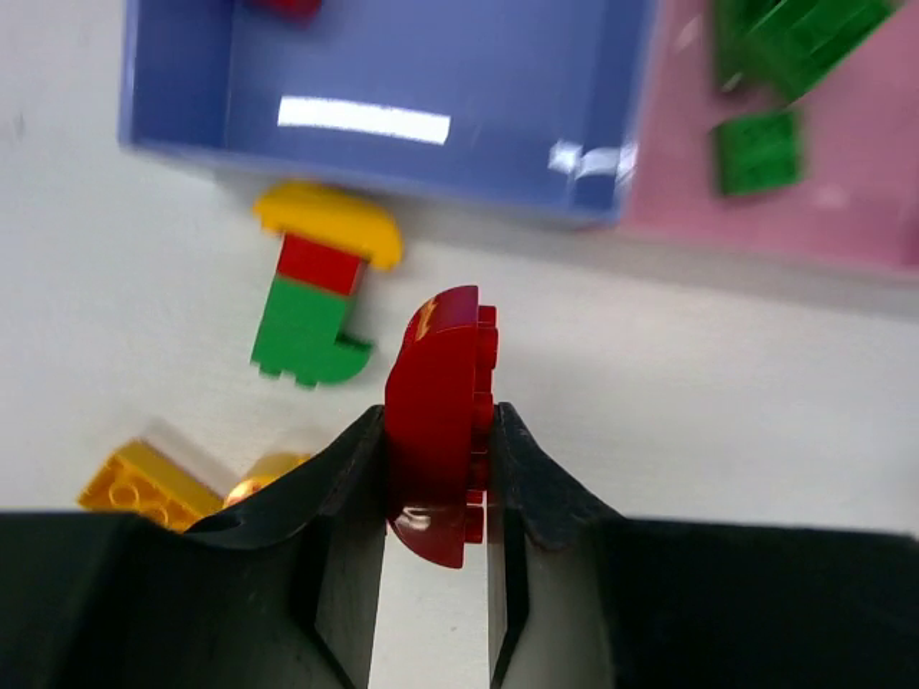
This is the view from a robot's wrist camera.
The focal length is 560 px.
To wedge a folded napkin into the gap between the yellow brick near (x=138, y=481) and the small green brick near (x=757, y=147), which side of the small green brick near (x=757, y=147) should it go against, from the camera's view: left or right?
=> left
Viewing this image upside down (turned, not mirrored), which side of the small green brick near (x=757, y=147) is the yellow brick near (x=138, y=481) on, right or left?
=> right
